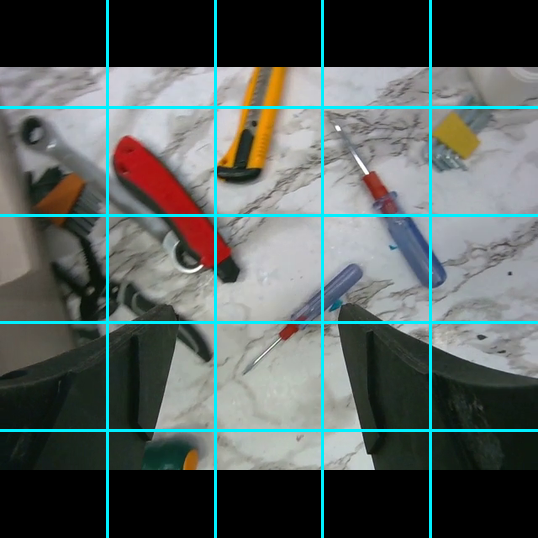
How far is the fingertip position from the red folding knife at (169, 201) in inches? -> 6.7 inches
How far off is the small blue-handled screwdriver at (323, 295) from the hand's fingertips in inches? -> 5.2 inches
